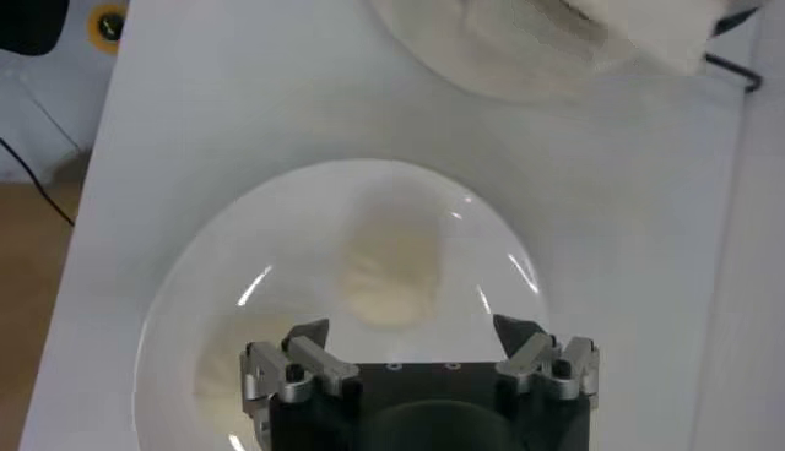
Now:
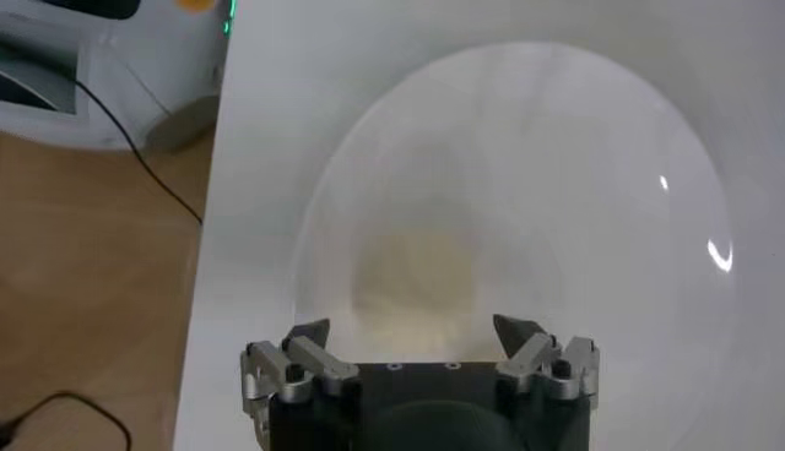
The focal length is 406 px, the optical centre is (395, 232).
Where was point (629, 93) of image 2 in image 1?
[464, 204]
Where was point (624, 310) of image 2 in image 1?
hidden
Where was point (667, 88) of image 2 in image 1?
[505, 196]
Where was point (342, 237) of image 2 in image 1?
[190, 325]
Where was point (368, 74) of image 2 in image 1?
[230, 175]
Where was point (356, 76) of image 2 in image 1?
[218, 177]
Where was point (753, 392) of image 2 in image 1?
out of view
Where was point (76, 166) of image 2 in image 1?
out of view
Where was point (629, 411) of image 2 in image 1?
out of view
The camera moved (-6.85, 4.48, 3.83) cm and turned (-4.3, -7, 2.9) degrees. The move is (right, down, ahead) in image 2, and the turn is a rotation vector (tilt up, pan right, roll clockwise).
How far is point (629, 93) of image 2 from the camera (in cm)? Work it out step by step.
Match in image 1: (464, 204)
Lens distortion: small
Corrected for the turn = (464, 204) rotated by (4.3, 7, -2.9) degrees = (515, 167)
Disparity in x = 515 − 629 = -114 px
Pixels from centre = 515 − 395 = 120 px
Depth = (focal length × move right − pixels from centre × move ahead) / disparity = (406 × (-6.85) − 120 × 3.83) / (-114) = (-2781.1 − 459.6) / (-114) = -3240.7 / (-114) = 28.4 cm
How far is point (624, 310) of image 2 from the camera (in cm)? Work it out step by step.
Match in image 1: hidden, so can't triangulate
Depth ≈ 30.2 cm
